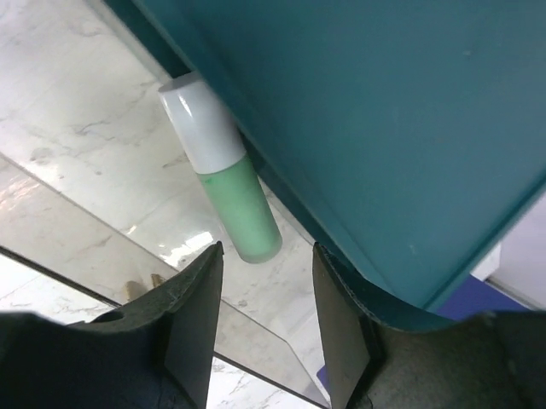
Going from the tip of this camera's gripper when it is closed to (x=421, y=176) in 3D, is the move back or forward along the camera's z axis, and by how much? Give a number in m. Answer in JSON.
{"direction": "forward", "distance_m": 0.039}

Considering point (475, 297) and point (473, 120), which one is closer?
point (473, 120)

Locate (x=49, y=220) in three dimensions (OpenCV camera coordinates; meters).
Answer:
(-0.170, 0.012, 0.254)

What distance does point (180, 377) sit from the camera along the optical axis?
0.259ft

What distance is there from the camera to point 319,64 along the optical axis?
129mm

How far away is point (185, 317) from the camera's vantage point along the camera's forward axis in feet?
0.273

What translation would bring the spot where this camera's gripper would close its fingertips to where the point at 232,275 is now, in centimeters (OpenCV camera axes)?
(-4.0, 5.5, 21.1)

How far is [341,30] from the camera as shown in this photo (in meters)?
0.128

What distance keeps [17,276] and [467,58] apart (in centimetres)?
33.9

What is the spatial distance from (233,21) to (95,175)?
19.6cm

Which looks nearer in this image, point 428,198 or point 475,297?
point 428,198

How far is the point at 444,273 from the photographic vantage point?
0.808ft

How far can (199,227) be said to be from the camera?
0.317 metres

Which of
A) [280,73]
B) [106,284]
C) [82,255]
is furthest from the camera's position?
[106,284]

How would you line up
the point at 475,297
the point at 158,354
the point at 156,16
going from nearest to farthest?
1. the point at 158,354
2. the point at 156,16
3. the point at 475,297

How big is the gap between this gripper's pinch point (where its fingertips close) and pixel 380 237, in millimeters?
78

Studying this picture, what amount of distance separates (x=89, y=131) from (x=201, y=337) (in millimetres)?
202

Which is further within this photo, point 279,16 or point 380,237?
point 380,237

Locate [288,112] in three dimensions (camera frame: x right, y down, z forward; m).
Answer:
(0.007, -0.037, 0.132)

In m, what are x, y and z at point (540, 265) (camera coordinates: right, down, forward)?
(0.490, 0.110, 0.601)

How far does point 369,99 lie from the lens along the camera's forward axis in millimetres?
148

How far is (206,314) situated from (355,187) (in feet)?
0.315

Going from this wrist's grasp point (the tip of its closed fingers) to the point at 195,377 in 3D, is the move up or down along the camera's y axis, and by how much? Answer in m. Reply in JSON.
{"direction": "down", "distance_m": 0.028}

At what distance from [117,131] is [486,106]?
24.8 cm

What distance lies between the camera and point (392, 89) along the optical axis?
0.500 feet

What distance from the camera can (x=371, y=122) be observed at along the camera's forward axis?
0.506 feet

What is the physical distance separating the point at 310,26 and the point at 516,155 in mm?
191
